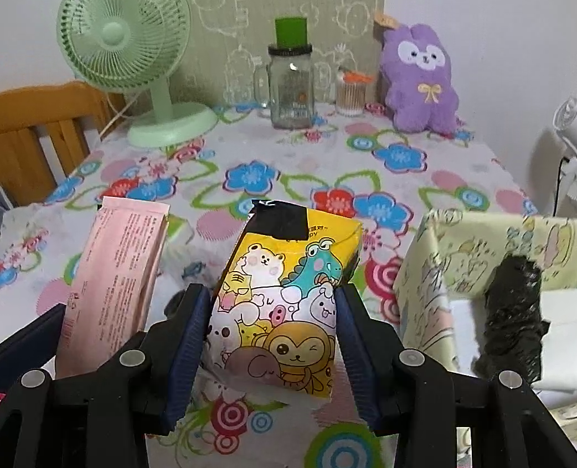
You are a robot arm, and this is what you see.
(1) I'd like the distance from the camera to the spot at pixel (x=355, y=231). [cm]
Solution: 13 cm
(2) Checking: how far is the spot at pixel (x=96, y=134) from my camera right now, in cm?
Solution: 70 cm
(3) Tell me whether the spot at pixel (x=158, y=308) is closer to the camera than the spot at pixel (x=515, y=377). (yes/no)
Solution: no
